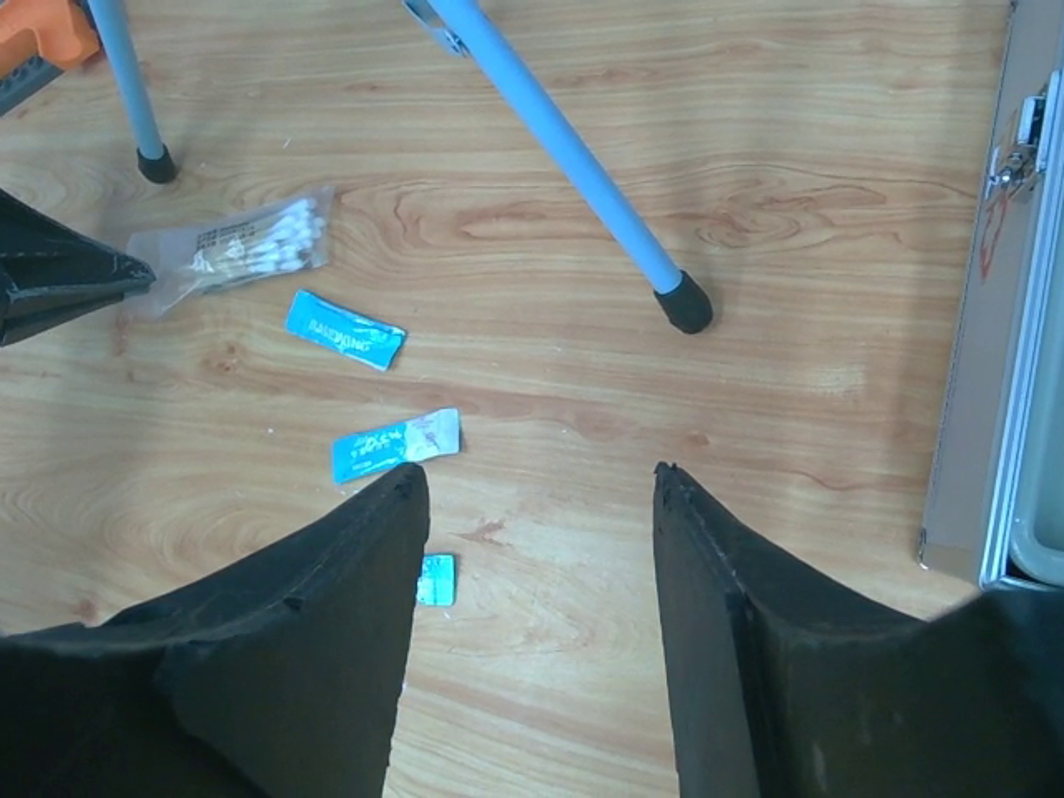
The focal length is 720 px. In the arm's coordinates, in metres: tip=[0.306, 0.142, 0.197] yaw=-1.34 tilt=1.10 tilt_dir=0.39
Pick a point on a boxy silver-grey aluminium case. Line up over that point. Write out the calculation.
Boxy silver-grey aluminium case: at (1024, 162)
Spot straight below the gripper: (676, 511)
Offset right in the image: about 0.120 m
Offset up in the image: about 0.090 m
Image right, in the arm's axes = (cos(yaw), sin(yaw)) = (cos(-1.34), sin(-1.34)) = (0.229, -0.973)
Image up, in the arm's axes = (-sin(yaw), cos(yaw)) = (0.973, 0.229)
Move = offset right * image right + offset up * image up = 0.120 * (0.229, -0.973) + 0.090 * (0.973, 0.229) = (0.115, -0.096) m
Target = tip + move = (0.306, 0.142) + (0.115, -0.096) = (0.421, 0.046) m
Distance to move = sqrt(0.115^2 + (-0.096)^2) = 0.150 m
Lined up to begin with (within 0.02 m)? 0.150 >= 0.02, so no
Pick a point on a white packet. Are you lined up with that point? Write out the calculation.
White packet: at (256, 245)
Spot straight below the gripper: (676, 511)
Offset right in the image: about -0.232 m
Offset up in the image: about 0.155 m
Image right, in the arm's axes = (cos(yaw), sin(yaw)) = (cos(-1.34), sin(-1.34)) = (0.229, -0.973)
Image up, in the arm's axes = (-sin(yaw), cos(yaw)) = (0.973, 0.229)
Move = offset right * image right + offset up * image up = -0.232 * (0.229, -0.973) + 0.155 * (0.973, 0.229) = (0.098, 0.261) m
Target = tip + move = (0.306, 0.142) + (0.098, 0.261) = (0.404, 0.403) m
Distance to move = sqrt(0.098^2 + 0.261^2) = 0.279 m
Lined up (within 0.02 m)? 0.279 >= 0.02, so no
